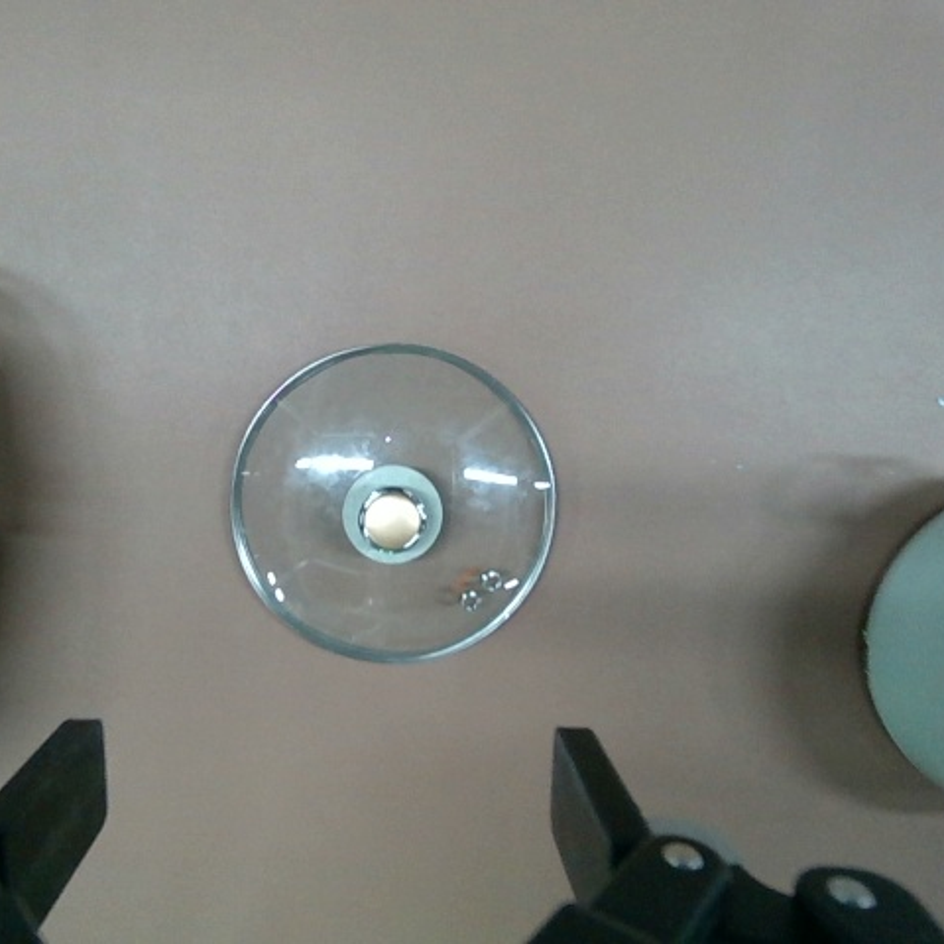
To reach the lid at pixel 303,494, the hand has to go left.
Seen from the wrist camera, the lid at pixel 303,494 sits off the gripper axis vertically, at 16mm up.
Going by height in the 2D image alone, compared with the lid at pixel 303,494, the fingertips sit lower.
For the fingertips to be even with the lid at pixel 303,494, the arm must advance 412mm.
